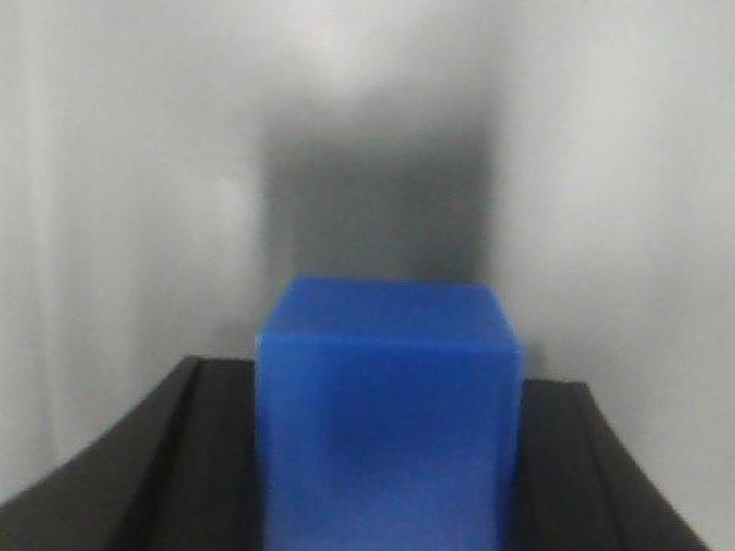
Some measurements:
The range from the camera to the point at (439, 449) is 0.10m.
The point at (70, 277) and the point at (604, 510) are 0.11m apart.
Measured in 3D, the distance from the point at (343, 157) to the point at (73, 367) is 0.07m.
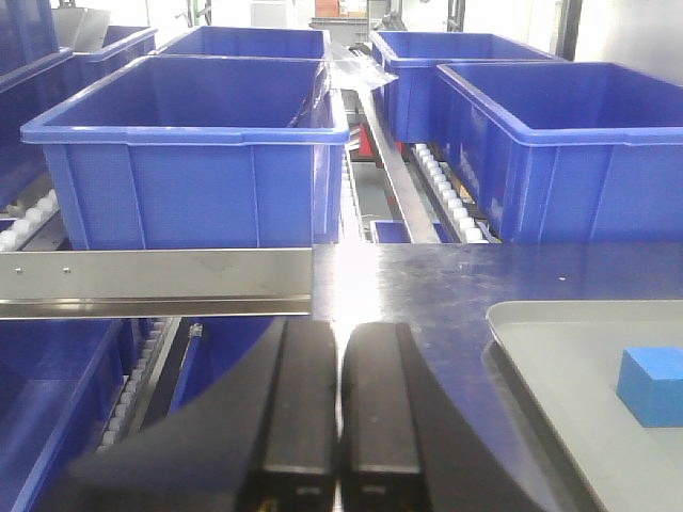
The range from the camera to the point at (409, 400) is 0.09m.
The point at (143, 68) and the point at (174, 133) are 0.45m apart.
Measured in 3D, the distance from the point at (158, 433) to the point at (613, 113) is 1.09m.
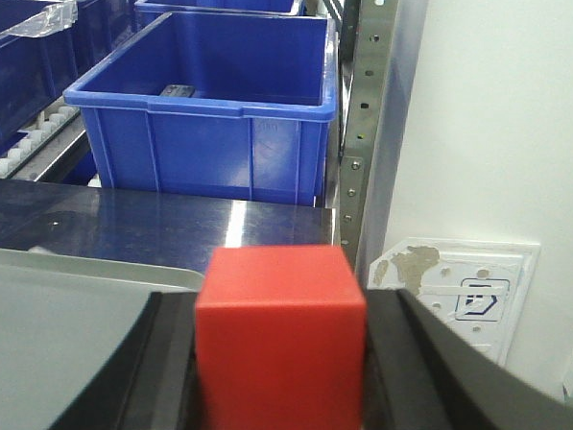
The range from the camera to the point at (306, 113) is 0.57m.
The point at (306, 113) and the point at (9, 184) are 0.42m apart.
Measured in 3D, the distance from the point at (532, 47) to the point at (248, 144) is 0.47m.
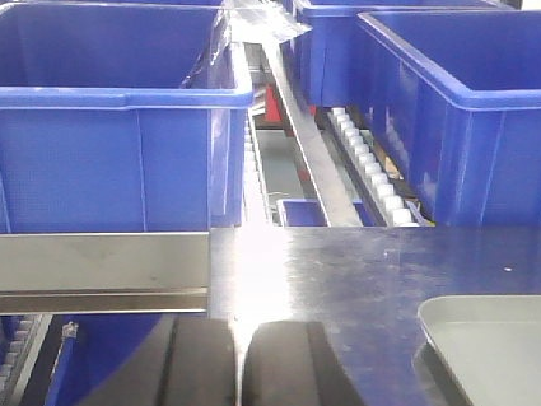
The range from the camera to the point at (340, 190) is 0.74m.
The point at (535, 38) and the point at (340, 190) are 0.51m apart.
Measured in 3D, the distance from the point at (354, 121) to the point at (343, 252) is 0.50m.
